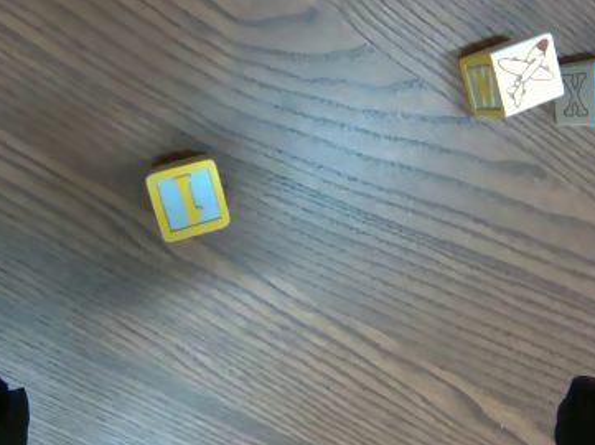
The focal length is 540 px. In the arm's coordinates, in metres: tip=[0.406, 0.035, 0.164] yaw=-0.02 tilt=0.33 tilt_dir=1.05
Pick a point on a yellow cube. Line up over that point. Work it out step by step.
Yellow cube: at (188, 201)
Going straight down, the gripper lands at: (214, 229)
Gap right in the image ~ -0.012 m
Gap up in the image ~ 0.018 m
Image right, in the arm's axes = (cos(yaw), sin(yaw)) = (cos(-0.02), sin(-0.02)) = (1.000, -0.020)
Image up, in the arm's axes = (-sin(yaw), cos(yaw)) = (0.020, 1.000)
Move = gap right * image right + gap up * image up = -0.012 * (1.000, -0.020) + 0.018 * (0.020, 1.000) = (-0.012, 0.018) m
Goal = tip + move = (0.406, 0.035) + (-0.012, 0.018) = (0.394, 0.053) m
Length of the move = sqrt((-0.012)**2 + 0.018**2) = 0.022 m
Lined up already (within 0.02 m)? 0.022 >= 0.02, so no
